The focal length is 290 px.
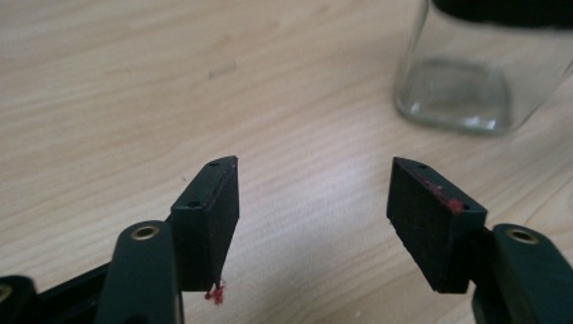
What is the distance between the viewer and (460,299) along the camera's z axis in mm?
121

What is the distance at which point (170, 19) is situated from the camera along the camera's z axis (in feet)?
0.809

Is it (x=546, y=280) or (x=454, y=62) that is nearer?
(x=546, y=280)

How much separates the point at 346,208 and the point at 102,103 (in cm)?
17.6

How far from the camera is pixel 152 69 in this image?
21.3 cm

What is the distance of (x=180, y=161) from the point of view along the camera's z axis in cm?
16.9

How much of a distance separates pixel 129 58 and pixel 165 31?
1.50 inches

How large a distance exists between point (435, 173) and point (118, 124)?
18.4 cm

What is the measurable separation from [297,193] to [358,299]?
0.186 feet

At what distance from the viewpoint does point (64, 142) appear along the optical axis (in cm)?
18.2

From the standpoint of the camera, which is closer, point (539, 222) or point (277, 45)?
point (539, 222)

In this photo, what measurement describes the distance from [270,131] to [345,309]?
0.336 feet

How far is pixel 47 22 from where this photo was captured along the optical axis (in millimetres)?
256

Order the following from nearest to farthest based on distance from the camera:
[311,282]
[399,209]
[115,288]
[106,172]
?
1. [115,288]
2. [399,209]
3. [311,282]
4. [106,172]

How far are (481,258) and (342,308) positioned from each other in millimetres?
73

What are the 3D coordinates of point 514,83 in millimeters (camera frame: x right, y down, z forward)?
(134, -47, 172)

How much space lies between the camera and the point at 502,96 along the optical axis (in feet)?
0.580

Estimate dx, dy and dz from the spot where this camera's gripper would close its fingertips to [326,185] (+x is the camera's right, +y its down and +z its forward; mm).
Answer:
(11, 5, 41)

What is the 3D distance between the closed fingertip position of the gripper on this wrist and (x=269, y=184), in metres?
0.048

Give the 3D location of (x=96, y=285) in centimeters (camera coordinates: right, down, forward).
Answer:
(-4.2, 2.7, 6.3)

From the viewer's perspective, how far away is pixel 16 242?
0.148 meters

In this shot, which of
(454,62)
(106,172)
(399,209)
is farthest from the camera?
(454,62)

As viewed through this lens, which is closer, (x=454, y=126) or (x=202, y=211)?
(x=202, y=211)

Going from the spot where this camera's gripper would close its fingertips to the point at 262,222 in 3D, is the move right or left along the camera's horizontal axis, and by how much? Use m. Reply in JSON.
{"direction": "left", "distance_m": 0.021}

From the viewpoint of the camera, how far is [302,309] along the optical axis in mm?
124

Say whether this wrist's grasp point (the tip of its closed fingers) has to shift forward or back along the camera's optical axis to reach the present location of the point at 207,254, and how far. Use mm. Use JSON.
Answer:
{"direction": "back", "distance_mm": 43}

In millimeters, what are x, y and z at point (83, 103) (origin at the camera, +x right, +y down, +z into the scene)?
(-139, -40, 199)
